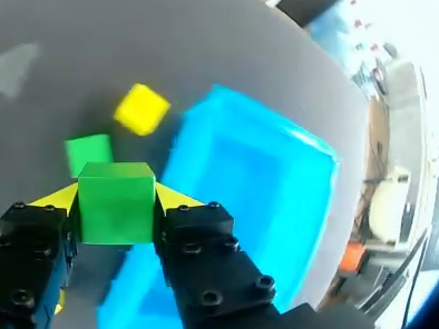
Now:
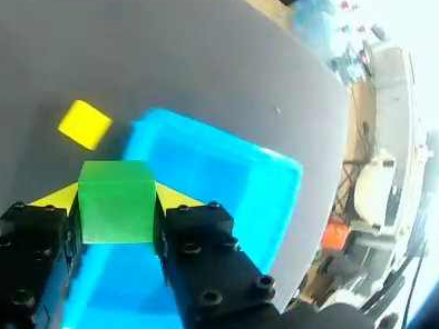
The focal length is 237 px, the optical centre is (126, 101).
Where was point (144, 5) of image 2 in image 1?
[188, 7]
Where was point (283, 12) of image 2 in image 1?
[299, 34]
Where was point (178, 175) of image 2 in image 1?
[226, 165]
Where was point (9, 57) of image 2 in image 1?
[60, 44]
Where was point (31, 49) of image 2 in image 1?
[83, 38]
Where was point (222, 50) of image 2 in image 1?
[258, 52]
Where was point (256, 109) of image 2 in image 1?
[290, 108]
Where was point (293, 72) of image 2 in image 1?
[319, 76]
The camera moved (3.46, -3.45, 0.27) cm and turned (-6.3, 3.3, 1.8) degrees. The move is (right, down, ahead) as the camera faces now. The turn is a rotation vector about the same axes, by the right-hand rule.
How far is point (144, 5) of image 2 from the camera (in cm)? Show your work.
Match in image 1: (188, 7)
Lens distortion: too large to triangulate
Depth by eye ~ 24.0 cm
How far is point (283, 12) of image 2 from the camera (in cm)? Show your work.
Match in image 1: (299, 34)
Lens distortion: too large to triangulate
Depth by eye ~ 123.3 cm
